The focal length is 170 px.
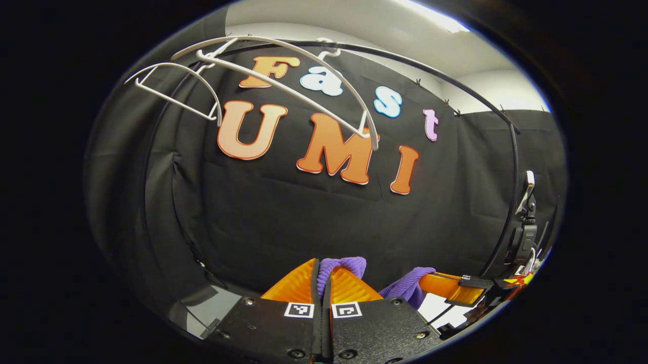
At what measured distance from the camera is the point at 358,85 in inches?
28.50

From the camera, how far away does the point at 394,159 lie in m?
0.75

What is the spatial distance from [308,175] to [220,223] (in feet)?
1.70

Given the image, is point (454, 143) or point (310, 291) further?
point (454, 143)

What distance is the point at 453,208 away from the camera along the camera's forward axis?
2.242ft

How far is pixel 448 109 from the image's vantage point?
2.365ft

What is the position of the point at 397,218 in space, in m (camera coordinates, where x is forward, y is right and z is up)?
(0.759, 0.385, -0.204)

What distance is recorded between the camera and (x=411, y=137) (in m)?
0.75

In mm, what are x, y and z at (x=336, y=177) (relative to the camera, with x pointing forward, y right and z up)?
(720, 58, 30)

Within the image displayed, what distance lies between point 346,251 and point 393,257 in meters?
0.27

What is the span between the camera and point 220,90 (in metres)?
0.56

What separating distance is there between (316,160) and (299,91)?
15.81 inches

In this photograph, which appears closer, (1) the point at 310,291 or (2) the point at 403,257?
(1) the point at 310,291

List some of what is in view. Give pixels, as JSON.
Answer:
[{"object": "purple ribbed garment", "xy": [346, 263]}, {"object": "curved black rail", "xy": [456, 83]}, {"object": "cloth", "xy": [407, 285]}]

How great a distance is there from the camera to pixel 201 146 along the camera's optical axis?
0.62 metres

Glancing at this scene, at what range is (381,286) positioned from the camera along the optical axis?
2.496 ft

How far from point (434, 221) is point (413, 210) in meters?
0.16

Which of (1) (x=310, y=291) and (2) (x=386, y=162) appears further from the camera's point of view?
(2) (x=386, y=162)
